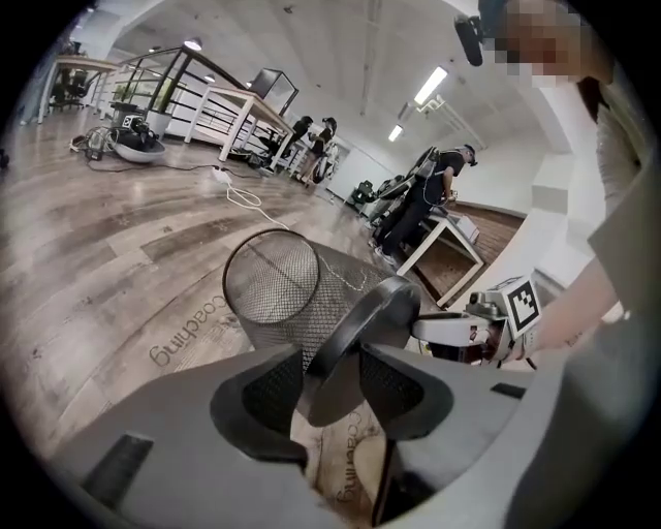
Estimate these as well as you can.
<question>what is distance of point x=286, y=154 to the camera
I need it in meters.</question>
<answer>2.54 m</answer>
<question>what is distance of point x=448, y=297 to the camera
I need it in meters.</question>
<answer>1.59 m</answer>
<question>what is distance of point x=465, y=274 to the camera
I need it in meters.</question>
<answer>1.53 m</answer>
